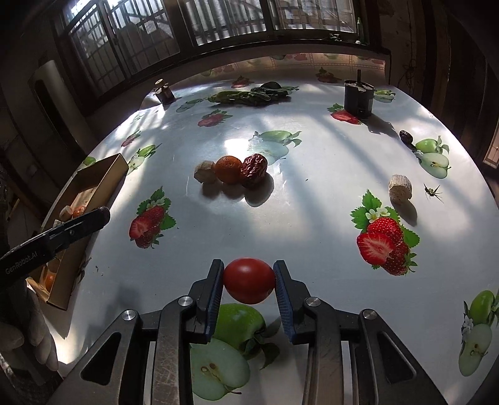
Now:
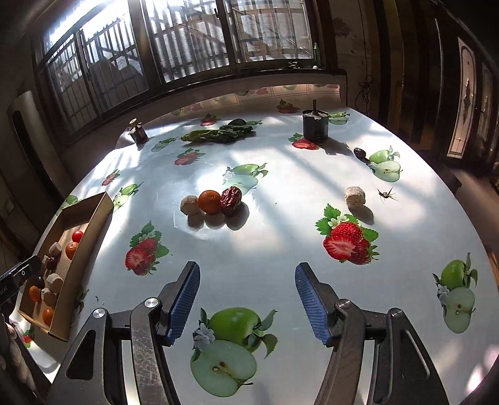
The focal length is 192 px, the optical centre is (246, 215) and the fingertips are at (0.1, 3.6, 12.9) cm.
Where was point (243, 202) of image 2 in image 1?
[268, 174]
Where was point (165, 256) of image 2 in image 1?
[170, 229]
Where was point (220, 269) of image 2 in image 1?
[229, 253]
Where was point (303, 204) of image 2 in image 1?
[339, 186]
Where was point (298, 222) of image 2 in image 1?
[330, 207]
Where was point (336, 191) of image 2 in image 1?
[378, 176]
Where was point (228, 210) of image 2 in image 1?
[248, 182]
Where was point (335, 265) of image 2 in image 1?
[365, 271]
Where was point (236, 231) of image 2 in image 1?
[255, 208]
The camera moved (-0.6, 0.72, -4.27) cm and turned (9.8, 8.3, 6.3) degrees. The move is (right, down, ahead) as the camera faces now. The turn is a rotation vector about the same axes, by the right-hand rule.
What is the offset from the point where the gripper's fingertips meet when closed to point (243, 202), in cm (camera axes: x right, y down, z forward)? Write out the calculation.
Same point in image 1: (268, 174)
Lens distortion: small
With the camera's turn undone = (268, 174) rotated by (-9.8, -8.3, -6.3) degrees = (237, 207)
Parallax in x = 237 − 243 = -6 px, too small to triangulate
Estimated depth ≈ 27.6 cm
Right of the camera = (x − centre x) × depth ÷ focal length = (243 − 246) × 27.6 ÷ 192 = -0.4 cm
Down from the camera = (y − centre y) × depth ÷ focal length = (202 − 215) × 27.6 ÷ 192 = -1.9 cm
From the fingertips = (right, down, depth) − fingertips = (-0.4, -1.9, 27.6) − (0.1, 3.6, 12.9) = (-0.5, -5.5, 14.7) cm
Would the fingertips close on that exact spot? no
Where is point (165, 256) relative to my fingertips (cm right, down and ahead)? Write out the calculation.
Same point in image 1: (170, 229)
Lens distortion: too large to triangulate
Estimated depth ≈ 22.8 cm
Right of the camera ≈ -10.5 cm
Down from the camera ≈ 5.4 cm
From the fingertips = (right, down, depth) − fingertips = (-10.5, 5.4, 22.8) − (0.1, 3.6, 12.9) = (-10.6, 1.8, 9.9) cm
Would the fingertips close on that exact spot? no
